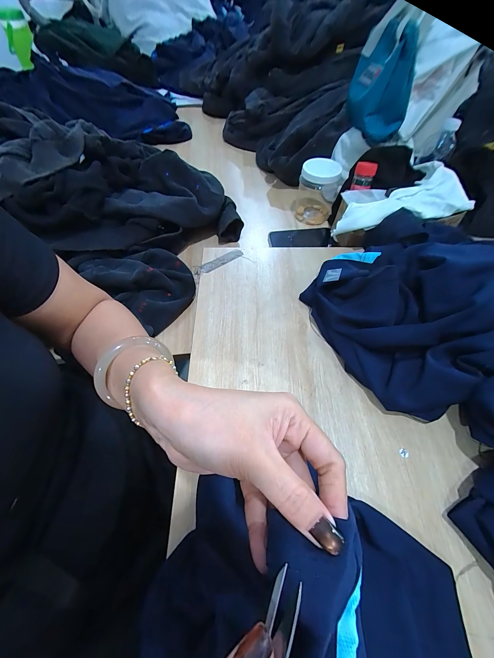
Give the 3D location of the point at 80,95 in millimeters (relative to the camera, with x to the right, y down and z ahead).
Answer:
(-555, -779, 843)

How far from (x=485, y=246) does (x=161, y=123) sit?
38.44 inches

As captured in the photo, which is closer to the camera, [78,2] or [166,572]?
[166,572]

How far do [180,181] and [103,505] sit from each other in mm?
585

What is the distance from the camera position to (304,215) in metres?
0.689

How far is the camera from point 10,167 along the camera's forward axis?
413mm

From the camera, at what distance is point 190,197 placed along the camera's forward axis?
1.787 ft

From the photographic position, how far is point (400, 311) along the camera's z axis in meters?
0.396

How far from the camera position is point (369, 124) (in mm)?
568

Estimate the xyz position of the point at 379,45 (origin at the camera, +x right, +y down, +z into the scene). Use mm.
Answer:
(290, -622, 553)

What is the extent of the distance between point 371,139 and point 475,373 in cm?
54.8

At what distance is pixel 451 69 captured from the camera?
0.506 metres

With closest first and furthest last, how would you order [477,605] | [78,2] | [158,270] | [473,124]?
[477,605] → [158,270] → [473,124] → [78,2]

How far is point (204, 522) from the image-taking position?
29.3 cm

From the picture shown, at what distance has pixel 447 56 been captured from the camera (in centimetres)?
48.8

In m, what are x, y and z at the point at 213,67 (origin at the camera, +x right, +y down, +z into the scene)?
(-0.137, -1.068, 1.030)

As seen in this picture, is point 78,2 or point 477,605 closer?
point 477,605

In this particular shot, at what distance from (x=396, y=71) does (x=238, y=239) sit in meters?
0.445

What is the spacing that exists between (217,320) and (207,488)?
25.4 centimetres

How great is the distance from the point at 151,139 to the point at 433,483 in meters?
1.135

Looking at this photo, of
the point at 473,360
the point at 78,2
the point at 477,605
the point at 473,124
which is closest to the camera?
the point at 477,605

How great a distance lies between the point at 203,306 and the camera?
468mm
